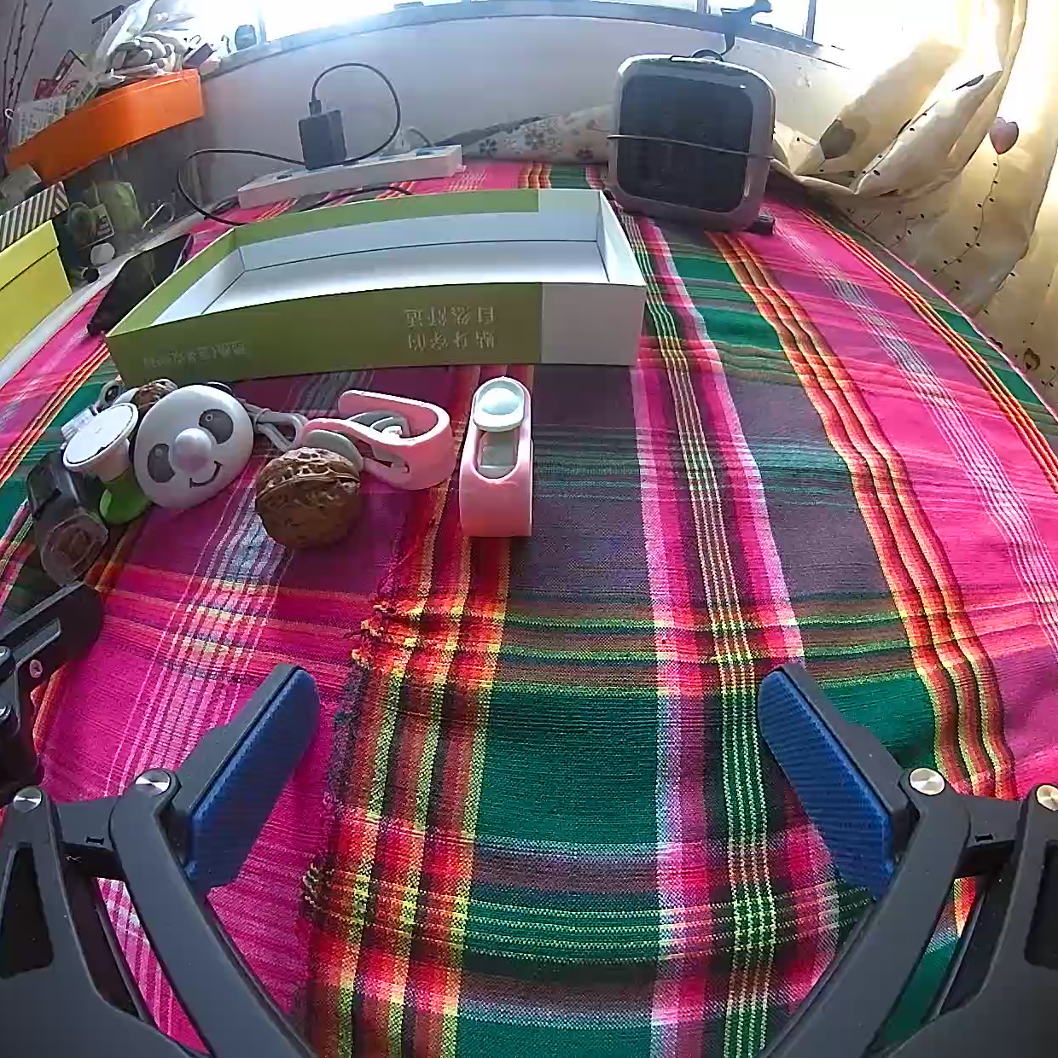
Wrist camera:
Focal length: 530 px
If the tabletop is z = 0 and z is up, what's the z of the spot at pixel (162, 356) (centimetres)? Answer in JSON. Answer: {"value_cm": 2.2}
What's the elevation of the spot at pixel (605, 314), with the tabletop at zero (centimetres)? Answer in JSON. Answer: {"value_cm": 2.4}
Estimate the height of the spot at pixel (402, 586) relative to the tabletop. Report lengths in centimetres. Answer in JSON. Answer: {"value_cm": 0.0}
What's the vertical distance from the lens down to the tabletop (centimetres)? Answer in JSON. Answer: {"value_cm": 11.1}
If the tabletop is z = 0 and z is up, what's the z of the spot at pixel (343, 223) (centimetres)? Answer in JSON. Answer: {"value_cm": 2.6}
